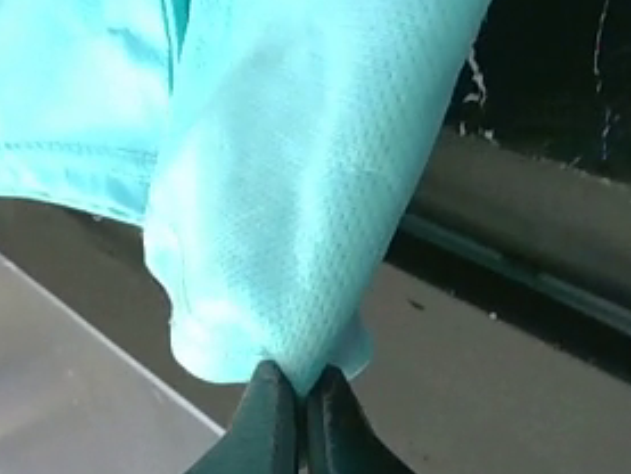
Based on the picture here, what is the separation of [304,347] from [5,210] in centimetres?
34.8

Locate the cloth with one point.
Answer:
[283, 1]

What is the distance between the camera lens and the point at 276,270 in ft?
0.47

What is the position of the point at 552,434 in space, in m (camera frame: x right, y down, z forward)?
(0.056, 0.047, 0.210)

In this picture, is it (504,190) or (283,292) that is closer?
(283,292)

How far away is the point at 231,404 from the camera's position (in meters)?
0.34

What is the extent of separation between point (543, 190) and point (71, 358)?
34.6 centimetres

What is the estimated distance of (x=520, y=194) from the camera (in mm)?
191

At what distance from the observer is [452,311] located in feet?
0.72

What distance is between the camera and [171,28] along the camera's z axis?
22.7 centimetres

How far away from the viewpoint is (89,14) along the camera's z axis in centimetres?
24.4

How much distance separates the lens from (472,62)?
0.600ft

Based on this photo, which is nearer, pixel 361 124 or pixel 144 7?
pixel 361 124

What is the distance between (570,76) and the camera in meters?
0.17

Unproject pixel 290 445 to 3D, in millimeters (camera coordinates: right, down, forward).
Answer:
(-3, 25, 107)

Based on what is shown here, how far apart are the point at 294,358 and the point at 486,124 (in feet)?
0.25

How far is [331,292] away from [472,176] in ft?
0.23

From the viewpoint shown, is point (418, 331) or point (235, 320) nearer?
point (235, 320)
